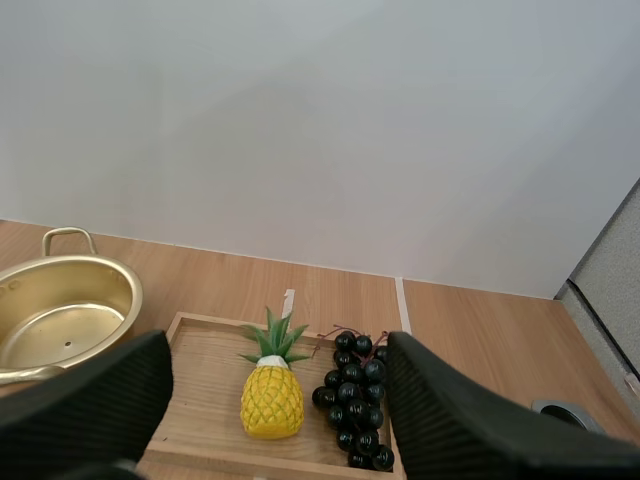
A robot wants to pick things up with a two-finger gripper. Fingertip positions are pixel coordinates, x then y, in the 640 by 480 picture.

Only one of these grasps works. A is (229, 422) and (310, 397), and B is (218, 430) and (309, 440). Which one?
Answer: A

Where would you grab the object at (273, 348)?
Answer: [[236, 374], [304, 375]]

